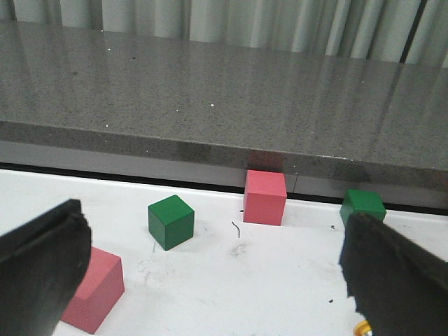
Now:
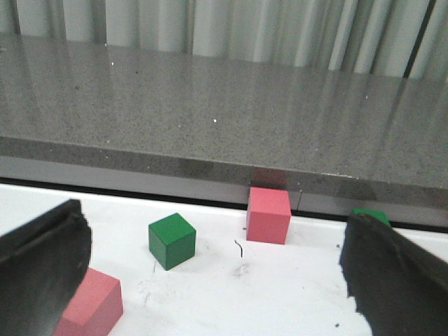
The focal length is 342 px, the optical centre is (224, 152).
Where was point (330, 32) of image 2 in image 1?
[327, 17]
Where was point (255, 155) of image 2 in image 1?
[252, 138]
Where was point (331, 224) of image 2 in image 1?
[326, 206]
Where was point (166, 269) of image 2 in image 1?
[165, 249]
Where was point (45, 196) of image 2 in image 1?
[44, 181]
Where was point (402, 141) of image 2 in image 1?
[397, 125]
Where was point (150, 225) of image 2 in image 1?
[149, 206]
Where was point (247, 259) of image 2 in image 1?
[244, 239]
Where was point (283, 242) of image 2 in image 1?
[279, 223]
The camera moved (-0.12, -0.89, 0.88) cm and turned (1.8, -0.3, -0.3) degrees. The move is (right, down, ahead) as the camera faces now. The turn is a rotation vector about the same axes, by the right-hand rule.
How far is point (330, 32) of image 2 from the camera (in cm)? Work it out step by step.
Match in image 1: (327, 17)
Lens distortion: small
Corrected for the turn = (327, 17) rotated by (-1.8, 0.3, 0.3) degrees = (328, 30)
Parallax in x = 328 - 330 = -2 px, too small to triangulate
Depth ≈ 106.7 cm
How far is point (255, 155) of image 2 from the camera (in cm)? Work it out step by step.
Match in image 1: (252, 138)
Lens distortion: small
Corrected for the turn = (252, 138) rotated by (-1.8, 0.3, 0.3) degrees = (254, 149)
Parallax in y = 149 - 155 = -6 px, too small to triangulate
Depth ≈ 56.9 cm
